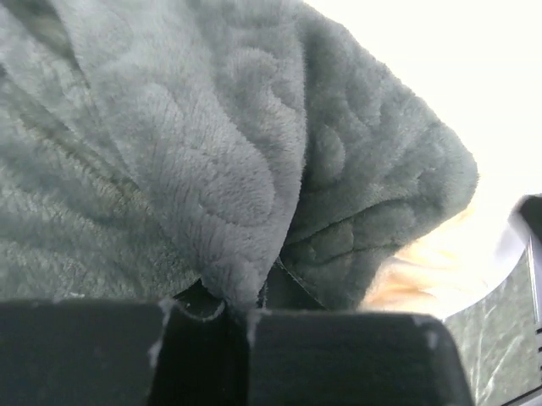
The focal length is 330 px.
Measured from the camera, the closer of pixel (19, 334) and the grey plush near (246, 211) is pixel (19, 334).
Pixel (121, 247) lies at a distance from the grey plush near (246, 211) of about 7 cm.
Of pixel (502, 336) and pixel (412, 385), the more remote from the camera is pixel (502, 336).
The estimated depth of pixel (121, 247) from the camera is 14 cm.
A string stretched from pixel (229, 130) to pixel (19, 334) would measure 9 cm.
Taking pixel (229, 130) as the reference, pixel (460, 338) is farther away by 34 cm.
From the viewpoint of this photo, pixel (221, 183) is 10 cm away.
